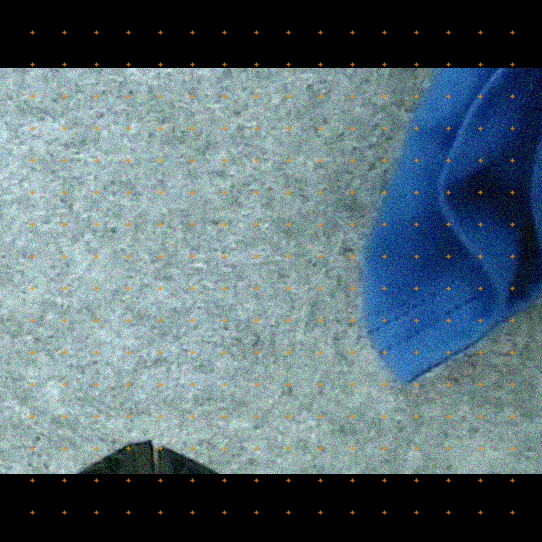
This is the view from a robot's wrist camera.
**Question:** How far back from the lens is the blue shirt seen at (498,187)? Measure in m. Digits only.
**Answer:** 0.17

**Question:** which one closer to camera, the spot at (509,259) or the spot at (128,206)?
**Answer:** spot at (509,259)

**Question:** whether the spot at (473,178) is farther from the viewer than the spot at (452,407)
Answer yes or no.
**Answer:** no

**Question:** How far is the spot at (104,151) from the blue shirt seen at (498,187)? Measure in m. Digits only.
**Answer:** 0.10

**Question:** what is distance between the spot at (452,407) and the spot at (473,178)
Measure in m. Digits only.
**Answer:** 0.07

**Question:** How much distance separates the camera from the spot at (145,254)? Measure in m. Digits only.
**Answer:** 0.21

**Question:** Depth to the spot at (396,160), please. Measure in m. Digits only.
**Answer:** 0.20

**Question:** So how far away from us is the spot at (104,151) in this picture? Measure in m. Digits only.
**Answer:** 0.20

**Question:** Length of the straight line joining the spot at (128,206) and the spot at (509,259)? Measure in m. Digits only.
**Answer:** 0.10

